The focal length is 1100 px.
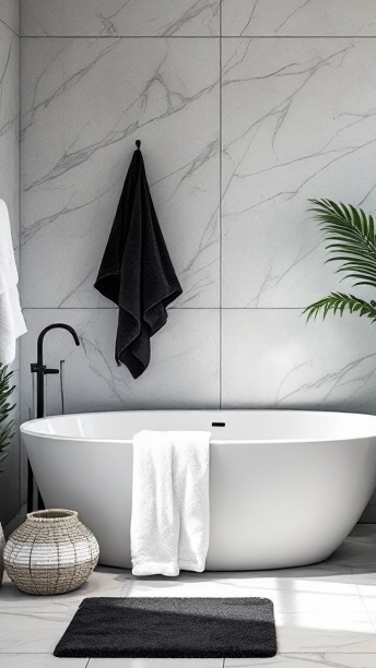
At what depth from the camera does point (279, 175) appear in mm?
4956

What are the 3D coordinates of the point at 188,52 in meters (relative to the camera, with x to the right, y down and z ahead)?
(0.00, -1.28, 4.95)

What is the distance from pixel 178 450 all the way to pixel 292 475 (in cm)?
43

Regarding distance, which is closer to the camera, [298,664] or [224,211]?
[298,664]

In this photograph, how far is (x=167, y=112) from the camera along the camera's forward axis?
16.3 feet

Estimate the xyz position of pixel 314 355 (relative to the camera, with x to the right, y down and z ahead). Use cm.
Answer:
(58, 10, 498)

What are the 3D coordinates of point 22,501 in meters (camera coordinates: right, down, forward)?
(-0.76, 0.77, 5.11)

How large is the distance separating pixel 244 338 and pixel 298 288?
1.11ft

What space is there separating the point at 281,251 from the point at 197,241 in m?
0.39

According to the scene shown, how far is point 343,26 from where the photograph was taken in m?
4.91

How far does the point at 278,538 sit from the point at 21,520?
133cm

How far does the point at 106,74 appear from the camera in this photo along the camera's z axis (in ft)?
16.3

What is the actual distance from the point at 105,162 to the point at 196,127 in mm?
444

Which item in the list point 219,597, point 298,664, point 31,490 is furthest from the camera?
point 31,490

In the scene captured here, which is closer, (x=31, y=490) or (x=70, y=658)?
(x=70, y=658)

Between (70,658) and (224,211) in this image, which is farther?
(224,211)

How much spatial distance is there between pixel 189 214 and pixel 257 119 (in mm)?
530

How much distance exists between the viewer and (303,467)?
4.09m

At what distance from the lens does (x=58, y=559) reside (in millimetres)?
3901

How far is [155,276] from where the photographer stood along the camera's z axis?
15.9 ft

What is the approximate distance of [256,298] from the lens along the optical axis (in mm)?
4982

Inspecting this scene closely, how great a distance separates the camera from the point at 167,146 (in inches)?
196

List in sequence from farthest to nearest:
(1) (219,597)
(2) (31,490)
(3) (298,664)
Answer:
(2) (31,490)
(1) (219,597)
(3) (298,664)
